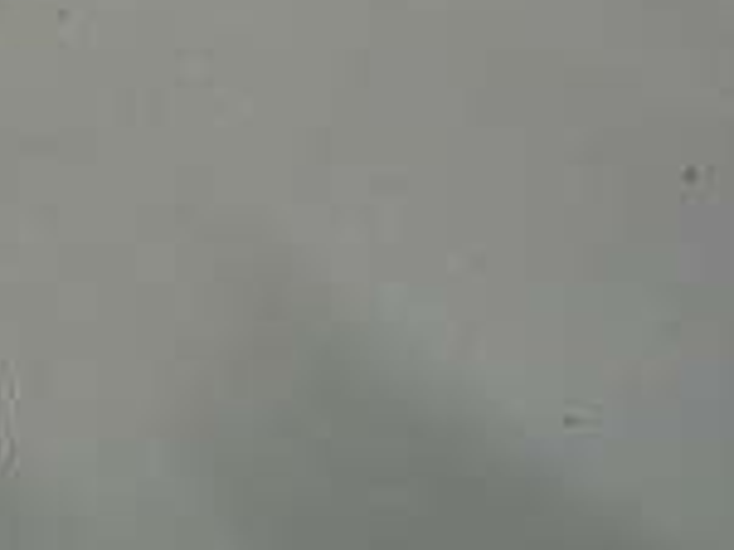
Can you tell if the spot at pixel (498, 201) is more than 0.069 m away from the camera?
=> yes
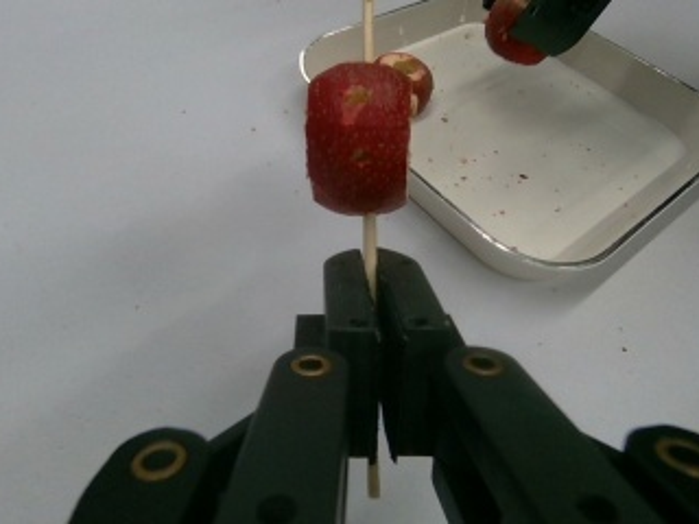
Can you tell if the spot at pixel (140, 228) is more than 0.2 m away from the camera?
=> no
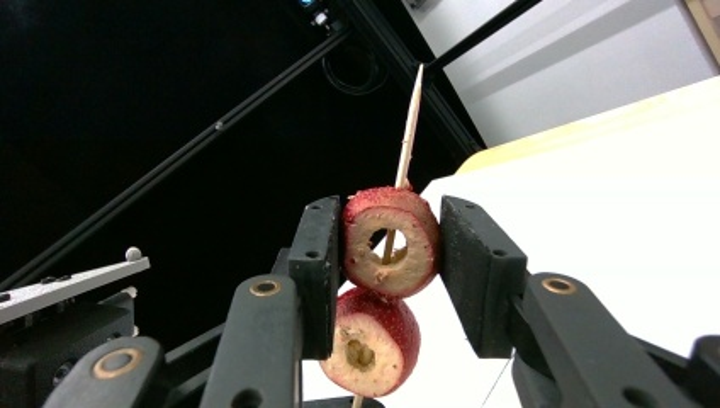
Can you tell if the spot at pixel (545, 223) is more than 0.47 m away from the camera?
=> no
